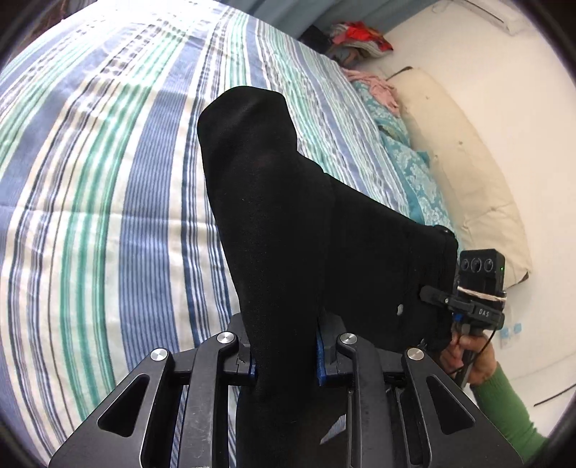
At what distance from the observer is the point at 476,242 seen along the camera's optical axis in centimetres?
84.4

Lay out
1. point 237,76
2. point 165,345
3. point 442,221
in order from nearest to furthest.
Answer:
1. point 165,345
2. point 237,76
3. point 442,221

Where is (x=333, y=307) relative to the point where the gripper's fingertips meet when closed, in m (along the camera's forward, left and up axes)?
(0.021, -0.035, -0.014)

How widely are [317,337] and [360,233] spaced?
4.51 inches

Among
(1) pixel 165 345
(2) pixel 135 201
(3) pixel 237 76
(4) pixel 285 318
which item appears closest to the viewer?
(4) pixel 285 318

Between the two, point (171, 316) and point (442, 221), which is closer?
point (171, 316)

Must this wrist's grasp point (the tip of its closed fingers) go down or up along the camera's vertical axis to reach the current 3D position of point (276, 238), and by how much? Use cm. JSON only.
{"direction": "up", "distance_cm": 3.5}

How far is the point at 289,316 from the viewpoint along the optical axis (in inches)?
3.30

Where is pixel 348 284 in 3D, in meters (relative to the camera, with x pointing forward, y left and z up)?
(0.162, -0.048, -0.035)

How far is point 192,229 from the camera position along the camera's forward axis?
0.23m

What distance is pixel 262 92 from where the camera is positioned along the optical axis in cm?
9.9

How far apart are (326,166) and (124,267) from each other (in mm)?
464

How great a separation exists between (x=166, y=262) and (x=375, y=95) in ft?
4.86

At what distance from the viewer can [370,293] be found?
174mm

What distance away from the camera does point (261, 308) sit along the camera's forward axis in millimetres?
82

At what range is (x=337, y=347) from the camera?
0.250 feet

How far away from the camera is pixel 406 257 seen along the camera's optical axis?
198 mm

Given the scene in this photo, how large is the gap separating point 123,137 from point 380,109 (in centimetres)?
130.1

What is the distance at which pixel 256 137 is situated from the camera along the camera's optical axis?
9.2 cm

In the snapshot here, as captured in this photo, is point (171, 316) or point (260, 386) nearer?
point (260, 386)

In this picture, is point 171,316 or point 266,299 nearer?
point 266,299

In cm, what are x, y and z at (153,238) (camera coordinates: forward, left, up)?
(19.8, 13.3, 0.0)

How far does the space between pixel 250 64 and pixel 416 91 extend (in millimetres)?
1287

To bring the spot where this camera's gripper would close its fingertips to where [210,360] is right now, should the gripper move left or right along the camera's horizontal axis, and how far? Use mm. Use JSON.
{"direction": "left", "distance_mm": 25}

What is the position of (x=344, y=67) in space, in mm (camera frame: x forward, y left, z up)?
(1681, -592, 1718)

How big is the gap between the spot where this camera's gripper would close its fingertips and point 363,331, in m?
0.08

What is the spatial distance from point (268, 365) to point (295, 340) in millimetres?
15
